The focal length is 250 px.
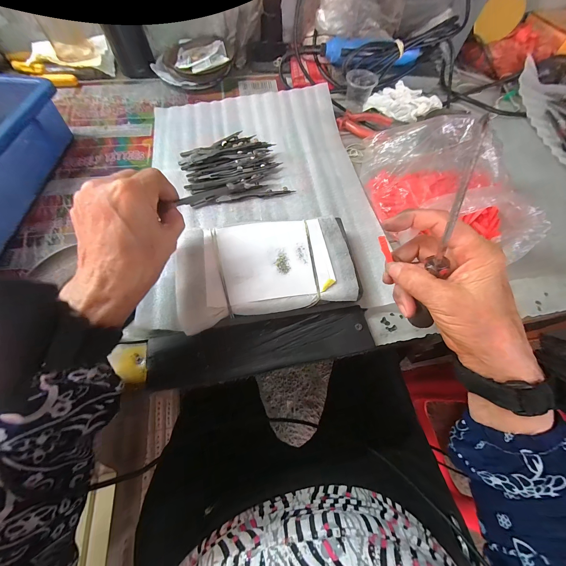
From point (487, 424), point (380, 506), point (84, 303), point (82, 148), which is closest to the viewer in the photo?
point (84, 303)

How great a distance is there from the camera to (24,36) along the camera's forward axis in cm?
44.6

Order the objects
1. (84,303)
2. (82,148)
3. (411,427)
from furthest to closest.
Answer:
1. (411,427)
2. (82,148)
3. (84,303)

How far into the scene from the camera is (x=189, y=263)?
0.890 feet

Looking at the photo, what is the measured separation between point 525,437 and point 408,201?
24.3 cm

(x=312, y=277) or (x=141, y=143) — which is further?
(x=141, y=143)

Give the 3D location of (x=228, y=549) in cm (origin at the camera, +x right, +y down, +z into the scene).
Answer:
(-4.7, 23.2, 22.1)

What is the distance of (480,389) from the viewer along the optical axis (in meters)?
0.204

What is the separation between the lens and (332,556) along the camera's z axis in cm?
19.2

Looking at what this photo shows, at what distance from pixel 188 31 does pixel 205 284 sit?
21.04 inches

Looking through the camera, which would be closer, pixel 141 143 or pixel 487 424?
pixel 487 424

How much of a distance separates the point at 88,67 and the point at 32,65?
0.092 metres

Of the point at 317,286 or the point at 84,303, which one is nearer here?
the point at 84,303

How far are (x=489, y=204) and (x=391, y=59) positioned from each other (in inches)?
13.76

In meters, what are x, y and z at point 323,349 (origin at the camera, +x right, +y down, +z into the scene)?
(0.042, 0.068, 0.262)

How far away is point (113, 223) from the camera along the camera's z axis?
0.576 ft

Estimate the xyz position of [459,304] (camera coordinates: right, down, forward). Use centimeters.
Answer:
(12.6, 1.5, 18.1)

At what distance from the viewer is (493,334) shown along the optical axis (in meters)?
0.176

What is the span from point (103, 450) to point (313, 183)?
0.529 meters

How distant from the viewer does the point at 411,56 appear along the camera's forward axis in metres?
0.440

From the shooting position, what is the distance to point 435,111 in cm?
43.5

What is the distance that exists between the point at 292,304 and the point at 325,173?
0.737ft

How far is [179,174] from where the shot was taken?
0.363 m
